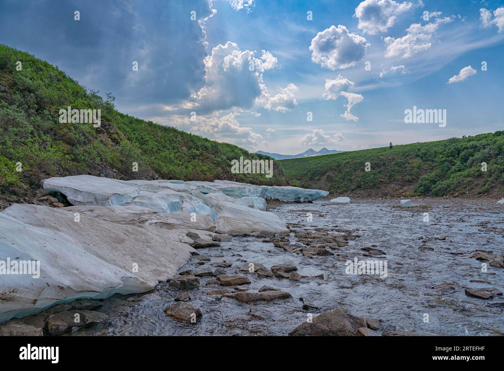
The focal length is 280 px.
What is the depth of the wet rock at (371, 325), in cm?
416.0
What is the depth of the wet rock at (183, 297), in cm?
516.8
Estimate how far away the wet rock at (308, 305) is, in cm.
484.8
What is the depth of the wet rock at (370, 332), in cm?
387.9
